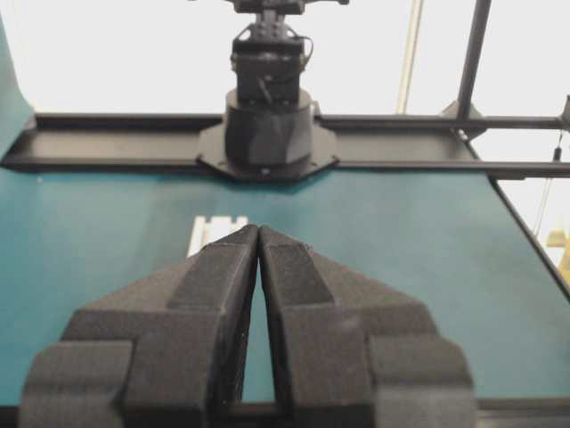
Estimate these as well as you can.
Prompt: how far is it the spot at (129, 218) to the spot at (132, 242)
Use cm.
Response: 5.5 centimetres

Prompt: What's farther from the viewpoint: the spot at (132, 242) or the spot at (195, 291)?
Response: the spot at (132, 242)

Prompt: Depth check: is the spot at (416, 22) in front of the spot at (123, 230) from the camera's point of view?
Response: no

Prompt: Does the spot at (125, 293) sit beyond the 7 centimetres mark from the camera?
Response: yes

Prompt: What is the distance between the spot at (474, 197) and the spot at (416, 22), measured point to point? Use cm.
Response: 51.1 centimetres

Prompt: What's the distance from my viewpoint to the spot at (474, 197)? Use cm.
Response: 78.0 centimetres

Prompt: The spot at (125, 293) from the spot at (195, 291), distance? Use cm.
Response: 1.3 centimetres

